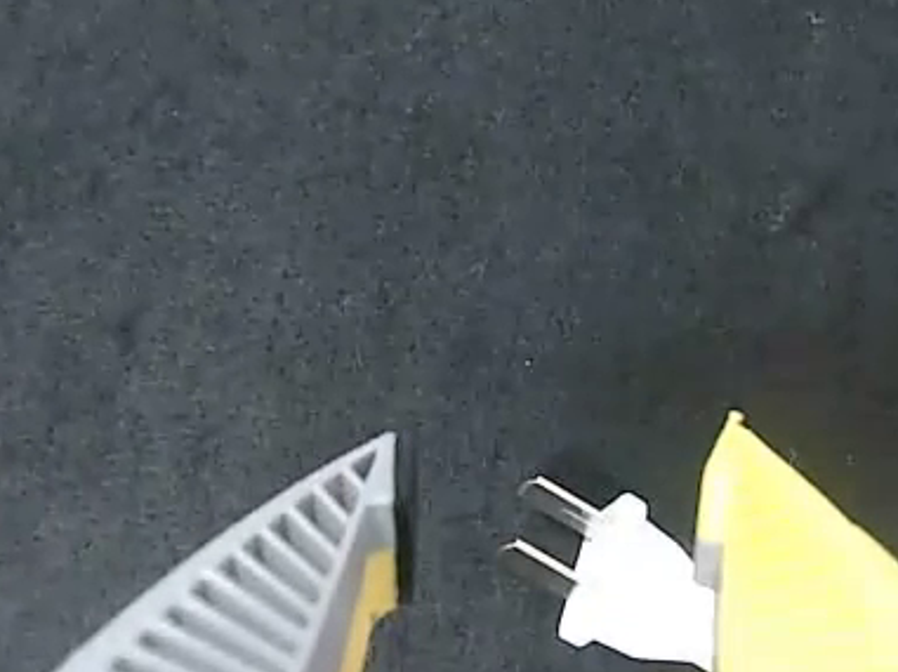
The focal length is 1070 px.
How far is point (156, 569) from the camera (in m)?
0.181
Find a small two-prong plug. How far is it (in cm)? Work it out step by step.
Position in the image: (632, 593)
Endpoints: (599, 642), (628, 494)
Apparent span = √((628 - 599)² + (642 - 494)²) = 151 px
Actual span ≈ 2.3 cm
Distance = focal length × actual span / apparent span = 1070 × 2.3 / 151 = 16.3 cm
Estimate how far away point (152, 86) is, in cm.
18.5
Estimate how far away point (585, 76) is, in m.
0.183
